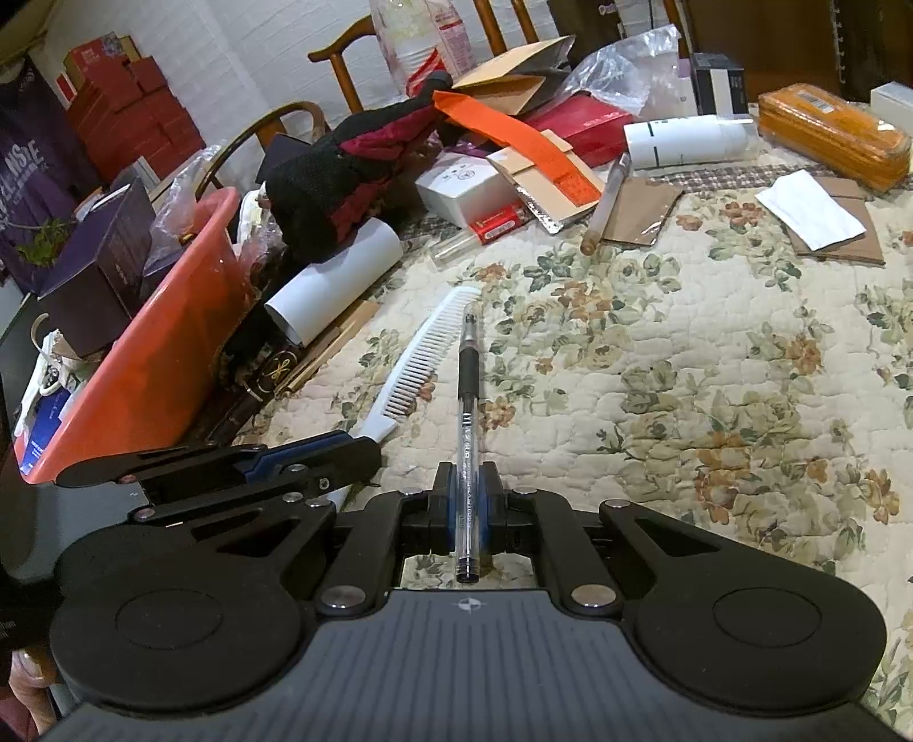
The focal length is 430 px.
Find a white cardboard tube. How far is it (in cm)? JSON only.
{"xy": [315, 297], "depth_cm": 26.2}
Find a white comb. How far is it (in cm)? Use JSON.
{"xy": [442, 328], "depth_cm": 24.0}
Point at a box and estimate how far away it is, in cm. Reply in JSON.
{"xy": [461, 189], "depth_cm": 28.1}
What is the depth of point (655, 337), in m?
0.184
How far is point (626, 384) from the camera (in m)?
0.176
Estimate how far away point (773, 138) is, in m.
0.231
